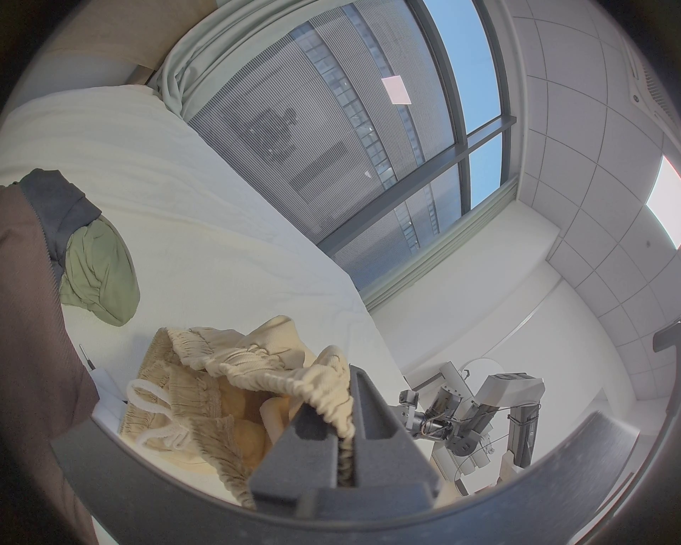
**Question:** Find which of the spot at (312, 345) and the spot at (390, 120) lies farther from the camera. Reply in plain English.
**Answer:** The spot at (390, 120) is farther.

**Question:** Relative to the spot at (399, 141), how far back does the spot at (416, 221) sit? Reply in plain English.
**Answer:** The spot at (416, 221) is 0.526 m farther back.

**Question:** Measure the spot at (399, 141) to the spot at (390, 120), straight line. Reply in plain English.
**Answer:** approx 0.186 m

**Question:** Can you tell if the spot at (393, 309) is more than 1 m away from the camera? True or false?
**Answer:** true

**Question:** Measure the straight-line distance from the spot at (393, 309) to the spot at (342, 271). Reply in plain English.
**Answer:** That's roughly 0.966 m.

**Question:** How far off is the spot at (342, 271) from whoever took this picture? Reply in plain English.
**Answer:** It's roughly 1.602 m from the lens.

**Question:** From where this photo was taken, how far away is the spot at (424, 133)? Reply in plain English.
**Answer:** The camera is 1.176 m from the spot at (424, 133).

